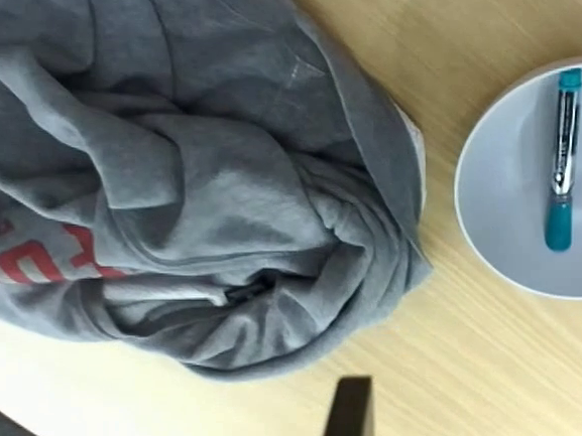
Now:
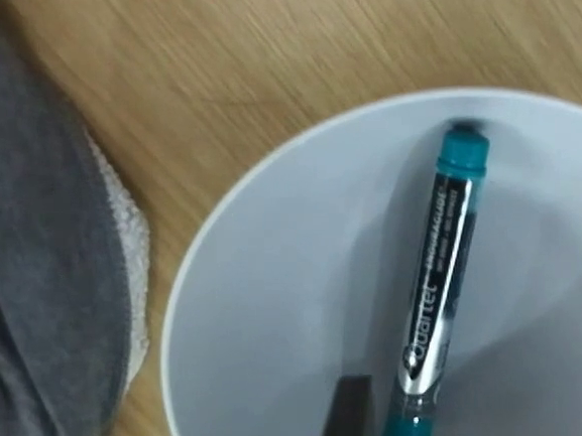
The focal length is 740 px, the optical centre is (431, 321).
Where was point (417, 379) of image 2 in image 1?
[562, 186]
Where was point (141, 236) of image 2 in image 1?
[421, 141]
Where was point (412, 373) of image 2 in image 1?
[559, 183]
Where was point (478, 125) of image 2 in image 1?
[574, 64]
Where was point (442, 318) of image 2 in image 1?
[570, 156]
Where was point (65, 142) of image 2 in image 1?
[384, 106]
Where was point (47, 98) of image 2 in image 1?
[373, 87]
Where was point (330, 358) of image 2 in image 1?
[514, 184]
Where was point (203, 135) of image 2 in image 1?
[440, 87]
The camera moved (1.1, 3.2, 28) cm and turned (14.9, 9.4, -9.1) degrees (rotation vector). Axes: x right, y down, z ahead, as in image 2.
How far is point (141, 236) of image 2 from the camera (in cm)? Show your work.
Match in image 1: (421, 141)
Lens distortion: small
Corrected for the turn = (421, 141) rotated by (-14.9, -9.4, 9.1) degrees = (313, 326)
Disparity in x = 313 - 141 = 172 px
Pixels from centre = 313 - 431 = -118 px
Depth = (focal length * move right - pixels from centre * move ahead) / disparity = (740 * 1.1 - (-118) * 28) / 172 = (814 - (-3304)) / 172 = 4118 / 172 = 23.9 cm
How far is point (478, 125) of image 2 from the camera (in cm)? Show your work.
Match in image 1: (574, 64)
Lens distortion: small
Corrected for the turn = (574, 64) rotated by (-14.9, -9.4, 9.1) degrees = (468, 283)
Disparity in y = 283 - 125 = 158 px
Pixels from centre = 283 - 321 = -38 px
Depth = (focal length * move down - pixels from centre * move ahead) / disparity = (740 * 3.2 - (-38) * 28) / 158 = (2368 - (-1064)) / 158 = 3432 / 158 = 21.7 cm
